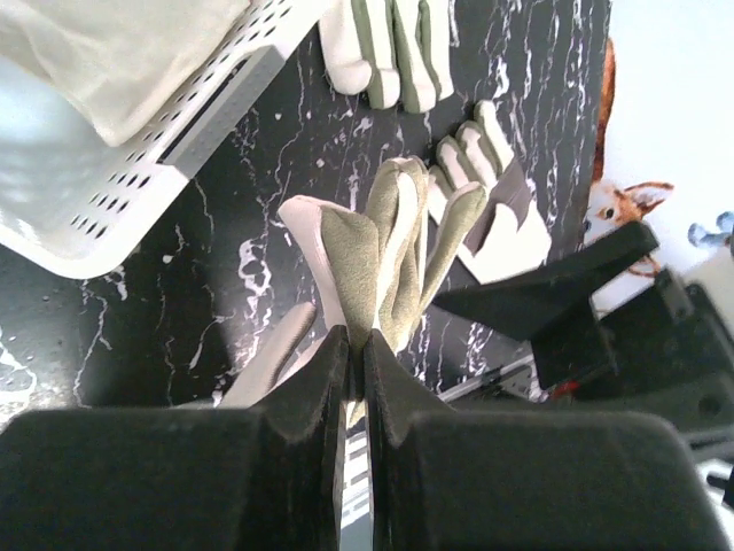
pixel (586, 121) camera distance:
629mm
pixel (577, 177) camera distance:
643mm
farther target (pixel (267, 94), pixel (142, 164)):
pixel (267, 94)
camera proximity pixel (197, 165) vs pixel (474, 510):
pixel (474, 510)
